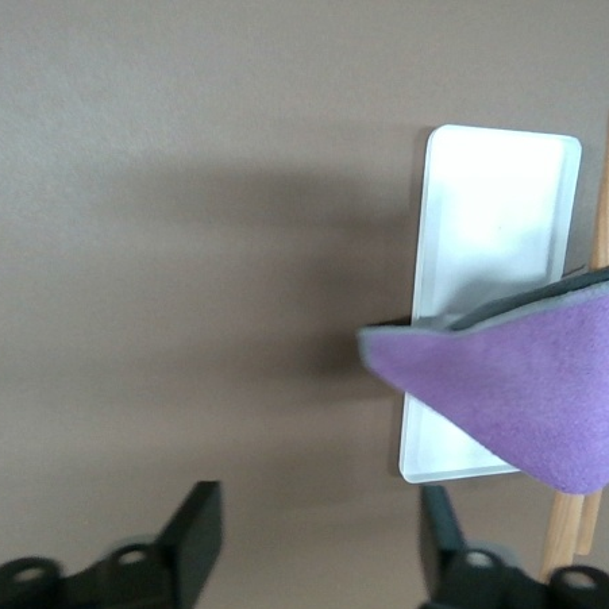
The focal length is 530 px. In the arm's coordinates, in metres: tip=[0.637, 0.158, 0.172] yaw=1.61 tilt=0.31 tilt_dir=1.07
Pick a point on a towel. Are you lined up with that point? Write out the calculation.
Towel: at (566, 372)
Spot straight below the gripper: (262, 364)
Offset right in the picture ≈ 0.120 m
Offset up in the picture ≈ 0.024 m
Picture right, in the arm's axes = (cos(yaw), sin(yaw)) = (cos(1.61), sin(1.61)) = (-0.039, 0.999)
Picture up, in the arm's axes = (-sin(yaw), cos(yaw)) = (-0.999, -0.039)
Move = offset right · picture right + offset up · picture up = 0.120 · (-0.039, 0.999) + 0.024 · (-0.999, -0.039) = (-0.029, 0.119) m
New position = tip + move = (0.637, 0.158) + (-0.029, 0.119) = (0.608, 0.277) m
Length of the move = √((-0.029)² + 0.119²) = 0.122 m
Lined up (within 0.02 m)? 0.122 ≥ 0.02, so no
